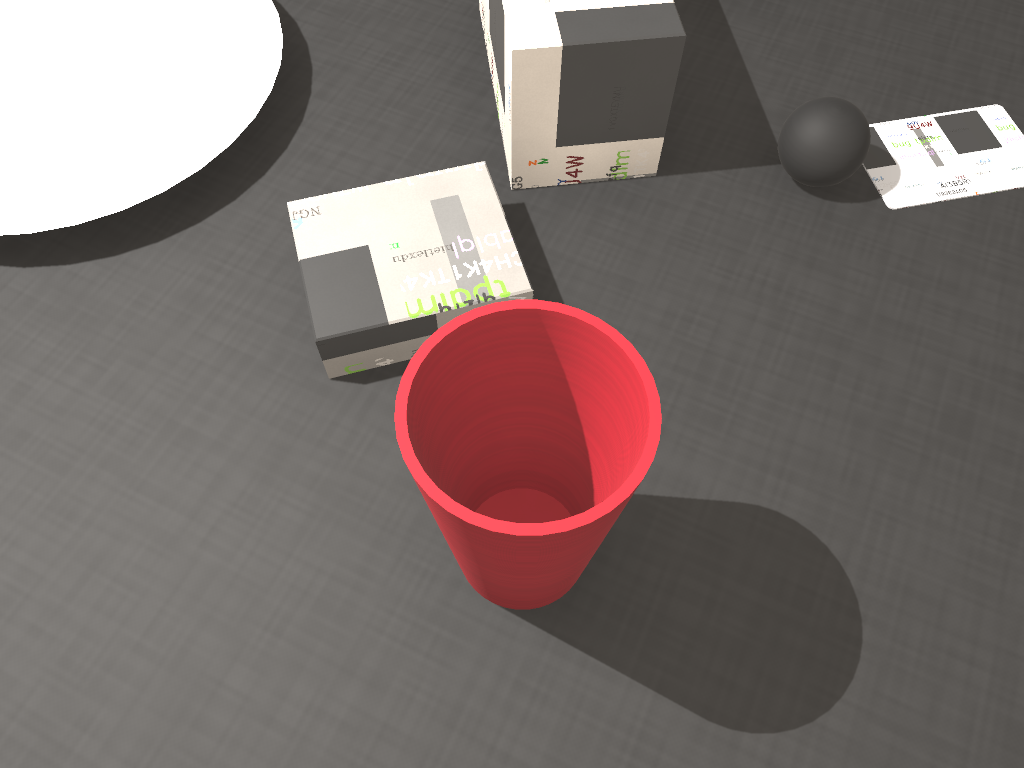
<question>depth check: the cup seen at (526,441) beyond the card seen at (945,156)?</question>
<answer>No.</answer>
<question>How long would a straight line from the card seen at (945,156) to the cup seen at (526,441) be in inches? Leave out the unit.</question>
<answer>10.7</answer>
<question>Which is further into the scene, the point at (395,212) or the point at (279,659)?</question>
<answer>point at (395,212)</answer>
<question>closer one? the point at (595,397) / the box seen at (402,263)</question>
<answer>point at (595,397)</answer>
